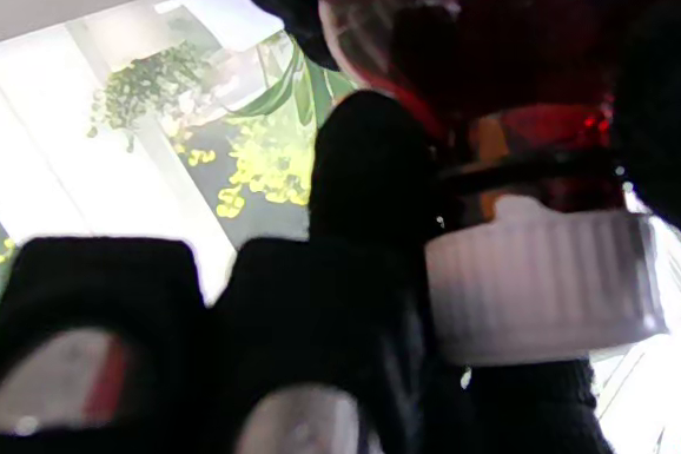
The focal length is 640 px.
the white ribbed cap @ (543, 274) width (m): 0.02
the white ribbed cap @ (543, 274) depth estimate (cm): 8
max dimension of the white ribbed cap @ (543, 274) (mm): 29
